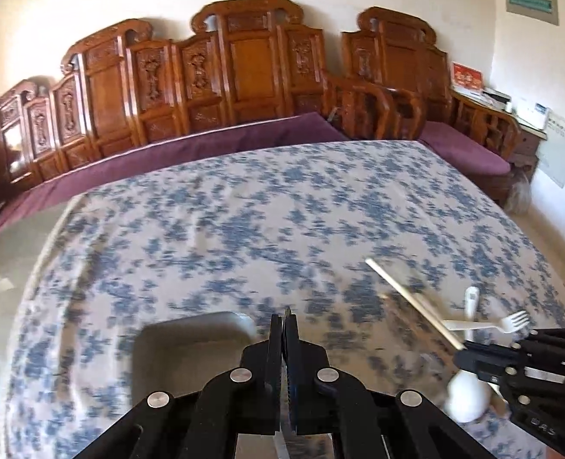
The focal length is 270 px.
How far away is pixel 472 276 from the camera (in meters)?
0.314

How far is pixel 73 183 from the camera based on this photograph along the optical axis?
35.48 inches

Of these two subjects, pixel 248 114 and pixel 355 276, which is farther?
pixel 248 114

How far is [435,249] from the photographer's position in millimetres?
358

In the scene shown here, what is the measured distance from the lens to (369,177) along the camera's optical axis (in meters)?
0.522

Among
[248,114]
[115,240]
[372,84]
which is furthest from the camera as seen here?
[248,114]

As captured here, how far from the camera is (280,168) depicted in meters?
0.554

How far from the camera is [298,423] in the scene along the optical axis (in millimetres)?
62

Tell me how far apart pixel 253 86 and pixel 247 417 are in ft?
4.189

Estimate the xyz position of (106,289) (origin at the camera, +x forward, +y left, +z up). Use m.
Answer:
(0.316, 0.256, -0.080)

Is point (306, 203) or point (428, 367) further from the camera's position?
point (306, 203)

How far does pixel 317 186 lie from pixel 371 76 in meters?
1.064

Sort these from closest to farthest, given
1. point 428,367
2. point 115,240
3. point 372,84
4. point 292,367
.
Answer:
1. point 292,367
2. point 428,367
3. point 115,240
4. point 372,84

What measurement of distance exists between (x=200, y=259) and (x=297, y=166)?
30.7 centimetres

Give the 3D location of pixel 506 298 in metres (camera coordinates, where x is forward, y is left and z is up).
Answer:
(0.277, -0.332, -0.090)

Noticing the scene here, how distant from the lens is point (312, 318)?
28.3cm

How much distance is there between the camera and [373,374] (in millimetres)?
227

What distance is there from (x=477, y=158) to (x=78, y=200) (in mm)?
1390

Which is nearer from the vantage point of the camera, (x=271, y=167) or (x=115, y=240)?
(x=115, y=240)

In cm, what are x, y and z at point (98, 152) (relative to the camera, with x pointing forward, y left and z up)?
(106.1, 91.4, 41.0)

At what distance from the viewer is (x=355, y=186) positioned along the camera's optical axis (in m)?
0.494

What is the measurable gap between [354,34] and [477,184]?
3.064ft

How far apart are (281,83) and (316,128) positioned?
0.311m
